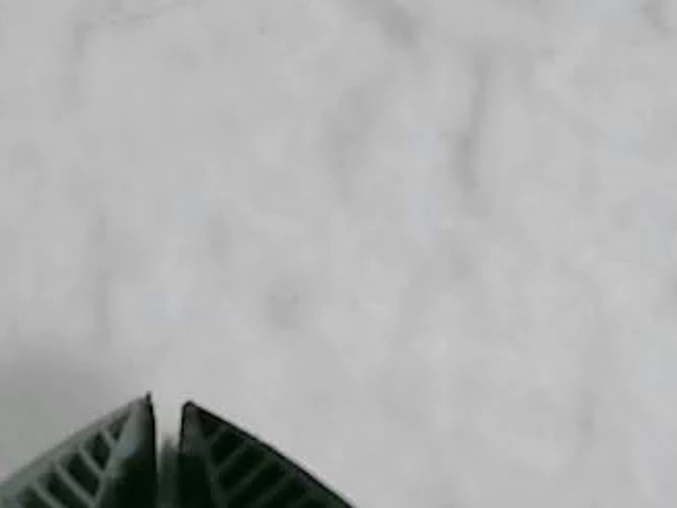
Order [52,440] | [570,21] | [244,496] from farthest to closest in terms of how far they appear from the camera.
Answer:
1. [570,21]
2. [52,440]
3. [244,496]

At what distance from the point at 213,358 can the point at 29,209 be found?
0.037 metres

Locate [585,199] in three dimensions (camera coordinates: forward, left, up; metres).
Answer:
(0.150, -0.038, 0.008)

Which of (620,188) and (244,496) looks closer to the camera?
(244,496)

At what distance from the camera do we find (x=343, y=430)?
14.0 cm

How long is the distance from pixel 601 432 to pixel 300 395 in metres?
0.045

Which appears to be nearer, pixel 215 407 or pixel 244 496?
pixel 244 496

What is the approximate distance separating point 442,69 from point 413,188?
0.020 m

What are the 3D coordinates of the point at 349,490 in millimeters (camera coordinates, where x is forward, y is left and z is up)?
(139, -2, -35)

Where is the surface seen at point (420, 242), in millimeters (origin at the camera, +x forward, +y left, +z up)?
(146, -12, 2)

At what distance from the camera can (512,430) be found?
0.143m

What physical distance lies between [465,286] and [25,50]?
0.079m

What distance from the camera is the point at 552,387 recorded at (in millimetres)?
144

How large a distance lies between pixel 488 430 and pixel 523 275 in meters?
0.024

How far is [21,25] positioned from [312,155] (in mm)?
51

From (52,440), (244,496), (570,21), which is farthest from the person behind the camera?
(570,21)

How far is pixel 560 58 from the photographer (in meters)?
0.154

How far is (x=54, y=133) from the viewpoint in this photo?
14.2 centimetres

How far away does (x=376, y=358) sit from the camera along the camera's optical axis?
5.61 inches

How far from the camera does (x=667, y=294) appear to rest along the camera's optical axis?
0.149 metres

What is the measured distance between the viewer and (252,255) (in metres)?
0.143

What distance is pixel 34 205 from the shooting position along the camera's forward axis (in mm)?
140
